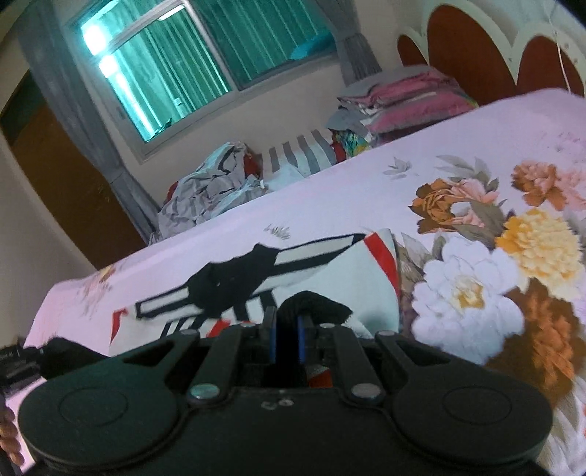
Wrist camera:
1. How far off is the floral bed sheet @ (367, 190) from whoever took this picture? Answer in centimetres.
It's about 41 cm away.
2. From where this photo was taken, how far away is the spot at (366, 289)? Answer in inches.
Roughly 10 in from the viewpoint.
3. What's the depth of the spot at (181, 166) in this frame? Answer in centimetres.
I'd estimate 181 cm.
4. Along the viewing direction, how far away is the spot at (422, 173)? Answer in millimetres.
Roughly 378 mm.
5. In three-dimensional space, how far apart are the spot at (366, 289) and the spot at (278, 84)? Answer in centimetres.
Best guess: 174 cm.
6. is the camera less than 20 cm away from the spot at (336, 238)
no
